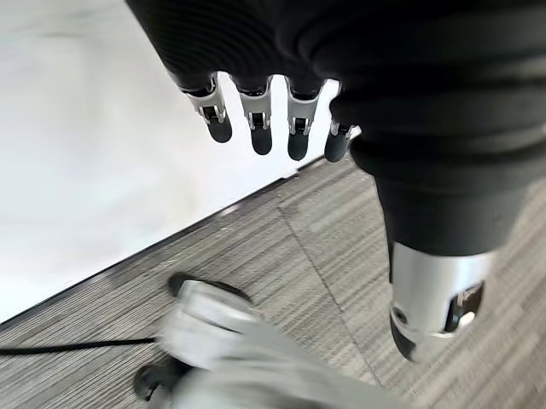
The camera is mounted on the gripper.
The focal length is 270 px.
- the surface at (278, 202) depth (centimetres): 65
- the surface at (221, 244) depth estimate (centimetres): 60
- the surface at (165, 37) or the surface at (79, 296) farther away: surface at (79, 296)
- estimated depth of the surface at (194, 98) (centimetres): 12
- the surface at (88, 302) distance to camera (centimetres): 53
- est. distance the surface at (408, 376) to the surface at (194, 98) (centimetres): 79
